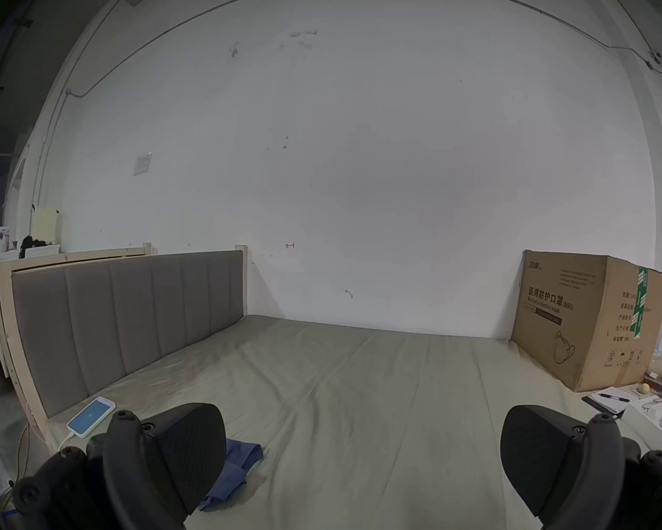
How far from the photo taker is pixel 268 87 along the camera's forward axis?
128.9 cm

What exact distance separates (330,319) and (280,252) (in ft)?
1.45

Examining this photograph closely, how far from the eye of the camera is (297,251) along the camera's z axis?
130.5 cm

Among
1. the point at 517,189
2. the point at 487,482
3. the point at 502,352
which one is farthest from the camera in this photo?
the point at 517,189

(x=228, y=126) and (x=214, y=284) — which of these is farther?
(x=228, y=126)

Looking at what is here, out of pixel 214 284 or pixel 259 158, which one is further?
pixel 259 158

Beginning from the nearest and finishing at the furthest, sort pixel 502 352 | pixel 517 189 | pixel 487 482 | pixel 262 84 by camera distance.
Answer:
pixel 487 482 → pixel 502 352 → pixel 517 189 → pixel 262 84

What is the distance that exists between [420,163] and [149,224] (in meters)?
1.82

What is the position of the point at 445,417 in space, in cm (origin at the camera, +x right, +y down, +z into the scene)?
(28.0, 38.3, 49.7)

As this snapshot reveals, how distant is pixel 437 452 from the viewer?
15.00 inches

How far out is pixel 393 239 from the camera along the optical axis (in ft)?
3.94

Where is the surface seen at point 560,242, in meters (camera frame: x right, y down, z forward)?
(1.285, -0.163, 0.993)

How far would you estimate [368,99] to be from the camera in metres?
1.18

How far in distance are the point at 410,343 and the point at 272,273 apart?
0.80 metres

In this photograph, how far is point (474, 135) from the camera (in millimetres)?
1071

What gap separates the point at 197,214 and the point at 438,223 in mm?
1404

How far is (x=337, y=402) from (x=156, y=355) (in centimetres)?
64.7

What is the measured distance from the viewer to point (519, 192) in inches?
40.85

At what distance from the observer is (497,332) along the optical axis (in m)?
1.10

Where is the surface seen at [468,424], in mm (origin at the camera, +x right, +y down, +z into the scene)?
(328, 390, 454)

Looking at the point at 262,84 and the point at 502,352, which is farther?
the point at 262,84

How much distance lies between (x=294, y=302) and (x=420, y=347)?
27.44 inches

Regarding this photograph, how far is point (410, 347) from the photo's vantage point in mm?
981
